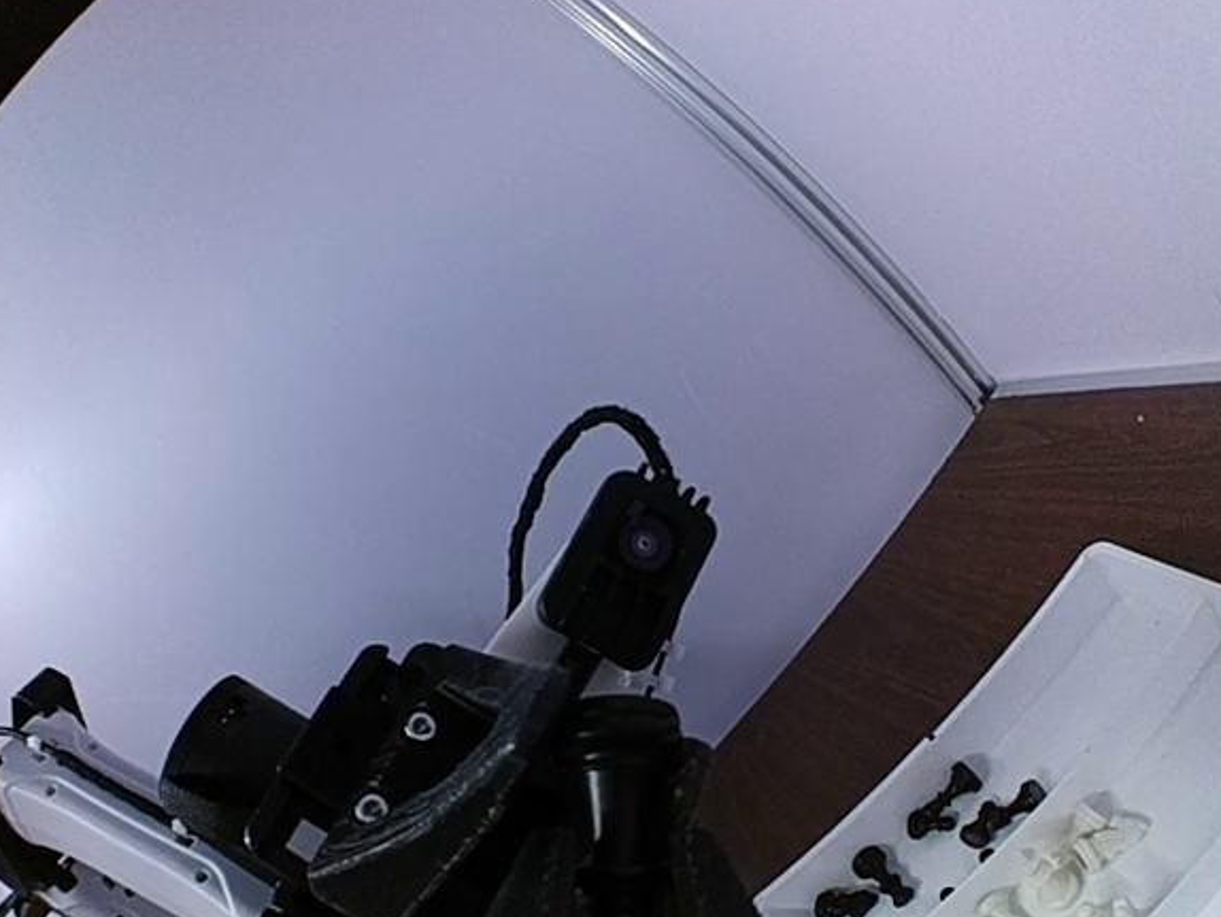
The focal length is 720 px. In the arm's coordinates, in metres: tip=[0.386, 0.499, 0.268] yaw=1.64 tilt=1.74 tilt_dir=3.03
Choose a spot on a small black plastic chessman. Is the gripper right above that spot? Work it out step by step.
Small black plastic chessman: pixel (871, 860)
Where the gripper would land: (622, 863)
Offset right in the image ≈ -0.043 m (measured parallel to the ground, though from here the point appears right of the landing spot)
Offset up in the image ≈ 0.207 m
Image right, in the arm's axes = (cos(yaw), sin(yaw)) = (cos(1.64), sin(1.64)) = (-0.069, 0.998)
Image up, in the arm's axes = (-sin(yaw), cos(yaw)) = (-0.998, -0.069)
Move = offset right · image right + offset up · image up = -0.043 · (-0.069, 0.998) + 0.207 · (-0.998, -0.069) = (-0.204, -0.057) m
Goal = tip + move = (0.386, 0.499) + (-0.204, -0.057) = (0.182, 0.442) m
Distance to move = √((-0.204)² + (-0.057)²) = 0.212 m
Lined up (within 0.02 m)? 0.212 ≥ 0.02, so no
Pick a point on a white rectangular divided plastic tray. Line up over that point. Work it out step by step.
White rectangular divided plastic tray: pixel (1126, 654)
Where the gripper would land: (622, 863)
Offset right in the image ≈ 0.127 m
Offset up in the image ≈ 0.196 m
Image right, in the arm's axes = (cos(yaw), sin(yaw)) = (cos(1.64), sin(1.64)) = (-0.069, 0.998)
Image up, in the arm's axes = (-sin(yaw), cos(yaw)) = (-0.998, -0.069)
Move = offset right · image right + offset up · image up = 0.127 · (-0.069, 0.998) + 0.196 · (-0.998, -0.069) = (-0.204, 0.113) m
Goal = tip + move = (0.386, 0.499) + (-0.204, 0.113) = (0.182, 0.612) m
Distance to move = √((-0.204)² + 0.113²) = 0.233 m
Lined up before the move (within 0.02 m)? 0.233 ≥ 0.02, so no
